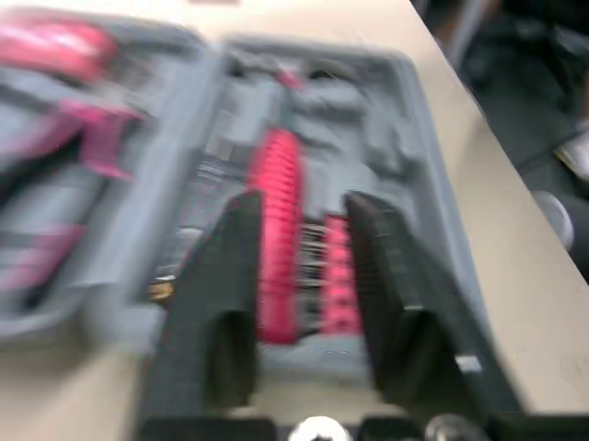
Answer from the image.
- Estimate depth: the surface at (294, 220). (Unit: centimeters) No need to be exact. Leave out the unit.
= 14
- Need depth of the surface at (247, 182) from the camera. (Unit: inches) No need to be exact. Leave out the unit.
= 6
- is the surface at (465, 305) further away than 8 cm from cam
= no
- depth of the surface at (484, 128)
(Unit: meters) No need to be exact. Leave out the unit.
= 0.25
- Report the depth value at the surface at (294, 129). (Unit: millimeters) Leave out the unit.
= 194
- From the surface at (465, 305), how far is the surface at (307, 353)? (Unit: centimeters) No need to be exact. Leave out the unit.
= 5
